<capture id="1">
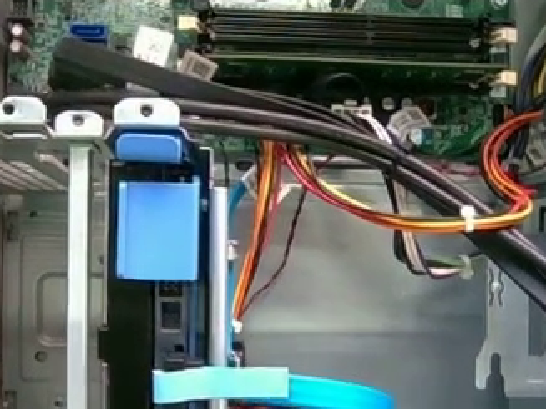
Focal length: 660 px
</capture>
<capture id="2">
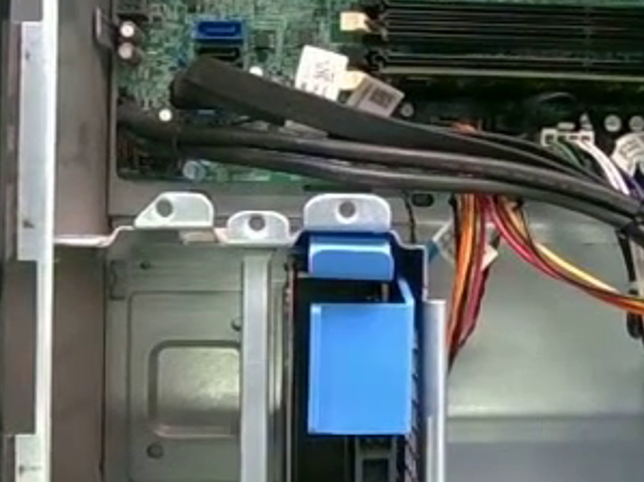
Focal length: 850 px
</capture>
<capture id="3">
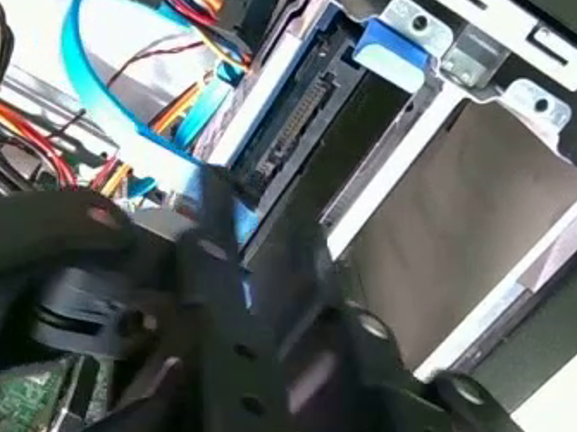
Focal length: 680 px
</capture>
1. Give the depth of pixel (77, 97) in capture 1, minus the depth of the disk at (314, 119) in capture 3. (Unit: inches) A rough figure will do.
3
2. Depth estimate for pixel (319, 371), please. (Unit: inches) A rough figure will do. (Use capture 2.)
7
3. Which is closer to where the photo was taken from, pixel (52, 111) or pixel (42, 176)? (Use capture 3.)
pixel (42, 176)
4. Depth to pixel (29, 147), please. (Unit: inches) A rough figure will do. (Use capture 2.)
6
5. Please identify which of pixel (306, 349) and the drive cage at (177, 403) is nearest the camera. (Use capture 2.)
pixel (306, 349)
